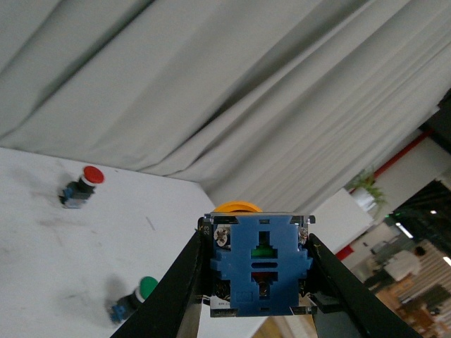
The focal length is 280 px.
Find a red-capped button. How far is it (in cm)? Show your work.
Position in the image: (91, 172)
Edge pixels: (84, 174), (103, 174)
Size in pixels = 103 - 84 = 19 px
True size ≈ 3.0 cm
Distance = focal length * true size / size in pixels = 280 * 3.0 / 19 = 44.2 cm
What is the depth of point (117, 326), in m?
0.389
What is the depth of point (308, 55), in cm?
67.1
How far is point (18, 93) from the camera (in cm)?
37.8
